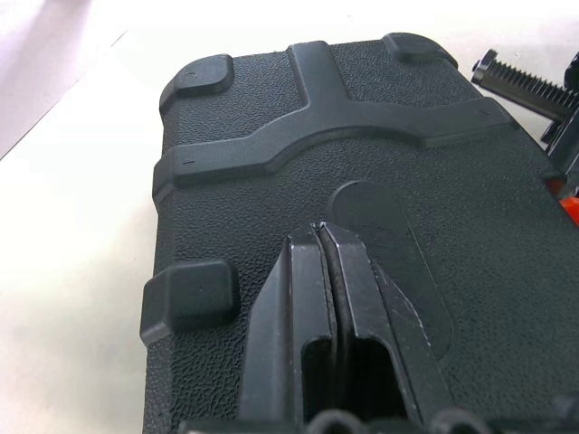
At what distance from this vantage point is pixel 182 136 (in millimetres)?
124

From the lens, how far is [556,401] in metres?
0.077

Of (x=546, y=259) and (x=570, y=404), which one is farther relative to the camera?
(x=546, y=259)

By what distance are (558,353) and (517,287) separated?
0.69 inches

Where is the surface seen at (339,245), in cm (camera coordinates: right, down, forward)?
(1.1, 0.6, 7.7)

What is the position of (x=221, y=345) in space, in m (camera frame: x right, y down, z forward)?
(-0.017, 0.032, 0.087)

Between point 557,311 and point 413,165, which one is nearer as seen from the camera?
point 557,311

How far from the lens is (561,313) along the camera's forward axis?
89 mm

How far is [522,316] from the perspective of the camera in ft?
0.299

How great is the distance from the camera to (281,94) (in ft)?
0.442

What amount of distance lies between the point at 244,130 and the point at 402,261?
0.225 ft

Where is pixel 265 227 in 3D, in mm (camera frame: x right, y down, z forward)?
(-7, 3, 106)

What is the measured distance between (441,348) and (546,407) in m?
0.025

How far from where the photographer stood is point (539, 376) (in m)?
0.084

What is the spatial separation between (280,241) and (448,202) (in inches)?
2.11

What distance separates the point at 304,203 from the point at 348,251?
3.7cm

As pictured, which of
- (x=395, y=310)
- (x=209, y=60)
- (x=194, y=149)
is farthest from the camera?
(x=209, y=60)

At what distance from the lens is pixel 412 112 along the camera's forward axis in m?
0.127

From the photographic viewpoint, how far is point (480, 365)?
85 mm

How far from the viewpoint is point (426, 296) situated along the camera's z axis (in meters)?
0.093

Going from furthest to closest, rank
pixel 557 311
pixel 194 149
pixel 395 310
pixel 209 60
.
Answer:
1. pixel 209 60
2. pixel 194 149
3. pixel 557 311
4. pixel 395 310

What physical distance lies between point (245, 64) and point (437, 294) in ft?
0.361
